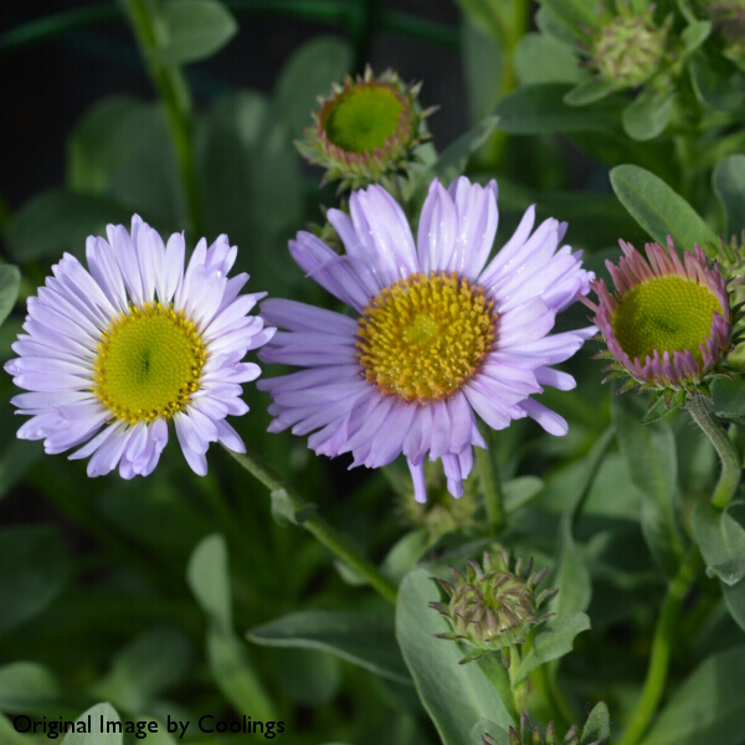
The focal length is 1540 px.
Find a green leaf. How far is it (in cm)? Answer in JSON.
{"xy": [652, 478], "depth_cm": 21.4}
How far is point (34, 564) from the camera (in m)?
0.26
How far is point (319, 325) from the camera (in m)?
0.20
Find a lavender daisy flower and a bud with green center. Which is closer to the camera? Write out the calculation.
Lavender daisy flower: at (425, 332), depth ≈ 20.3 cm
Bud with green center: at (664, 320), depth ≈ 17.7 cm
Compare the depths: 17.7 < 20.3
Closer: bud with green center
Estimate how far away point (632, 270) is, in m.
0.18
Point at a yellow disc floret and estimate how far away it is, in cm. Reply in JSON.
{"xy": [425, 335], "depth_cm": 20.3}
